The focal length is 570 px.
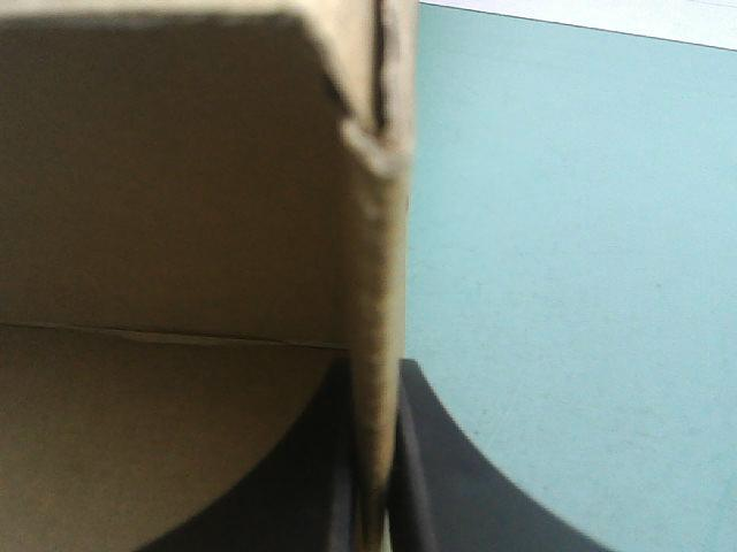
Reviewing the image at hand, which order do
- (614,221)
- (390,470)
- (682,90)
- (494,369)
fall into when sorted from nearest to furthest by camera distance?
(390,470) < (494,369) < (614,221) < (682,90)

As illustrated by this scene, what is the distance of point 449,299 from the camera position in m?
0.265

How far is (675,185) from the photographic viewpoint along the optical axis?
312mm

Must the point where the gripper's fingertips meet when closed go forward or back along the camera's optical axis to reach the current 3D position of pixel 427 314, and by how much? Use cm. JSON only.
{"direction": "forward", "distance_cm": 13.8}

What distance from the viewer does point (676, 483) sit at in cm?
22.0

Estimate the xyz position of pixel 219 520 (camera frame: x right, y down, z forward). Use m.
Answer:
(-0.017, 0.030, 0.064)

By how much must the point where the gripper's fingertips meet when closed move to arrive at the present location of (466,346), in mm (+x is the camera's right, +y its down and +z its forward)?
(43, 11, 129)

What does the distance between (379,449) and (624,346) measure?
20.3cm

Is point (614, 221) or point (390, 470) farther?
point (614, 221)

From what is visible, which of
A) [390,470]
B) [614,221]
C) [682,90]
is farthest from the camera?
[682,90]

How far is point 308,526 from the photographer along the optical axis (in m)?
0.063

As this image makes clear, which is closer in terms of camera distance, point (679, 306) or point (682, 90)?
point (679, 306)

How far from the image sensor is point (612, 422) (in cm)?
23.5

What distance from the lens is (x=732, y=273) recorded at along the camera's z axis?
0.278 meters

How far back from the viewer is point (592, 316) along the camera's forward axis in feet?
0.861

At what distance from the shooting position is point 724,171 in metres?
0.318

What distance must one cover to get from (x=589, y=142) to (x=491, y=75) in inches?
3.13

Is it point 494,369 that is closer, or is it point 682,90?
point 494,369

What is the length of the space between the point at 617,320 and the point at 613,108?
152mm

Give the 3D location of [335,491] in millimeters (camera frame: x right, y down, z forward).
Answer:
(-4, 31, 72)

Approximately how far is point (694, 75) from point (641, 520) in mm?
289

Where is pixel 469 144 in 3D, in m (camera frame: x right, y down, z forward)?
(0.059, -0.061, 0.329)

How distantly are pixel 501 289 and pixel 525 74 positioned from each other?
0.171 meters

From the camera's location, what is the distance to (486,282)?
0.271m

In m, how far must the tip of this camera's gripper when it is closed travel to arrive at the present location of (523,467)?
0.126

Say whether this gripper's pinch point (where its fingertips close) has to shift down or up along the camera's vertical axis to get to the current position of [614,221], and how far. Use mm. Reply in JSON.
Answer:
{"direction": "up", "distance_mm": 47}
